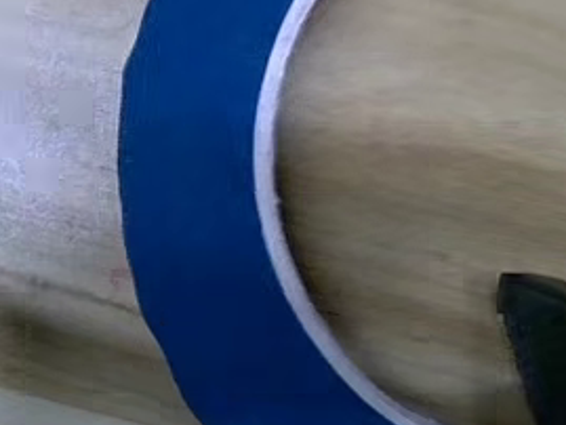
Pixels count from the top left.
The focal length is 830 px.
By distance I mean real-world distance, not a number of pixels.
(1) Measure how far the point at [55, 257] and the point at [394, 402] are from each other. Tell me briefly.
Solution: approx 49mm
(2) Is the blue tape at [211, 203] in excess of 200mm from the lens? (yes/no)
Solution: no
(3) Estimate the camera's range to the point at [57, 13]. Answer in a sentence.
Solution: The camera is 108mm from the point at [57, 13].
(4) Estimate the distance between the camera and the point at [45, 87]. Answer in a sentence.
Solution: It's about 108mm away.
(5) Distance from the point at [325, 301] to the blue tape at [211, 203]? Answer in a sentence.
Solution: I'd say 21mm.
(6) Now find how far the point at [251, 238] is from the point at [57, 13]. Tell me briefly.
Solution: Around 39mm.
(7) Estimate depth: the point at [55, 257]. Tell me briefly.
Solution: Depth: 108mm.
